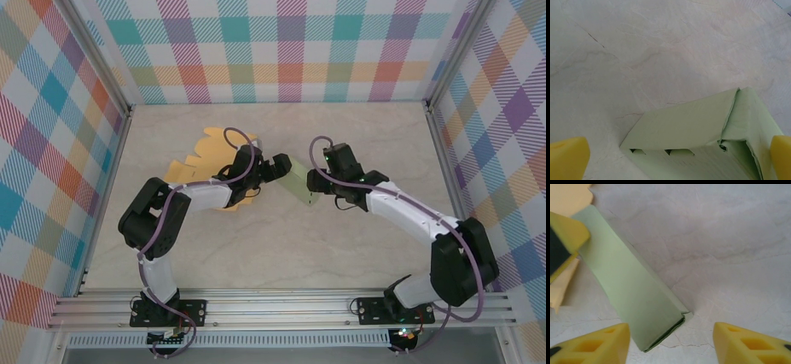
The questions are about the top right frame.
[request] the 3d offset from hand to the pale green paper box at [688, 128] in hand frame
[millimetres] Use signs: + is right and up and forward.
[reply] 6, 4, 9
